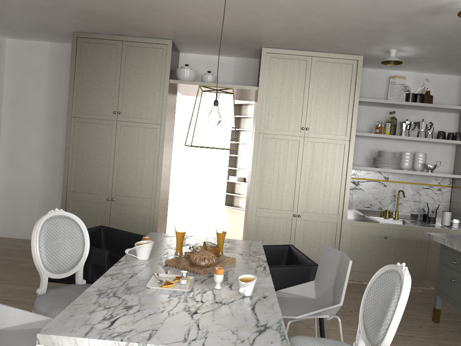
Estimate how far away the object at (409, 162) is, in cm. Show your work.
Endpoints: (400, 161), (426, 161)
Real size ~ 29.0 cm
Apparent size = 426 - 400 = 26 px
Focal length ~ 400 px
Depth = focal length * real size / apparent size = 400 * 29.0 / 26 = 446.2 cm
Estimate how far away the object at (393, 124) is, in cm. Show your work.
Endpoints: (393, 111), (393, 135)
Real size ~ 27.2 cm
Apparent size = 135 - 111 = 24 px
Depth = focal length * real size / apparent size = 400 * 27.2 / 24 = 453.3 cm
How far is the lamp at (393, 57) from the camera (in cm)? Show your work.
Endpoints: (381, 62), (402, 62)
Real size ~ 20.8 cm
Apparent size = 402 - 381 = 21 px
Depth = focal length * real size / apparent size = 400 * 20.8 / 21 = 396.2 cm
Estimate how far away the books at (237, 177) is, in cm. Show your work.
Endpoints: (229, 178), (244, 177)
Real size ~ 35.3 cm
Apparent size = sqrt((244 - 229)**2 + (178 - 177)**2) = 15 px
Depth = focal length * real size / apparent size = 400 * 35.3 / 15 = 941.3 cm
